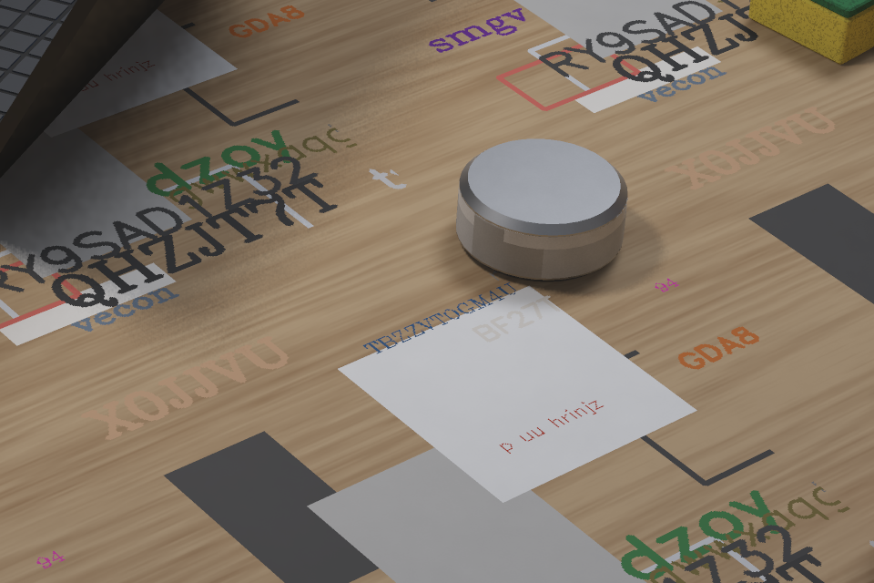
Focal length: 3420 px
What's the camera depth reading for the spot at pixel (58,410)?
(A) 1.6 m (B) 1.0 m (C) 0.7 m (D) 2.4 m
(A)
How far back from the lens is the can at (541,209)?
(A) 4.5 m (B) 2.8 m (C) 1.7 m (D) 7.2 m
(C)
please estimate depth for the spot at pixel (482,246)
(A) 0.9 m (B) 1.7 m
(B)
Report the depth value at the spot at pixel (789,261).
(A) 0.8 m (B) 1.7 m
(B)
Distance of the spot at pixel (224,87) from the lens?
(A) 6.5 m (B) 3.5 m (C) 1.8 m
(C)
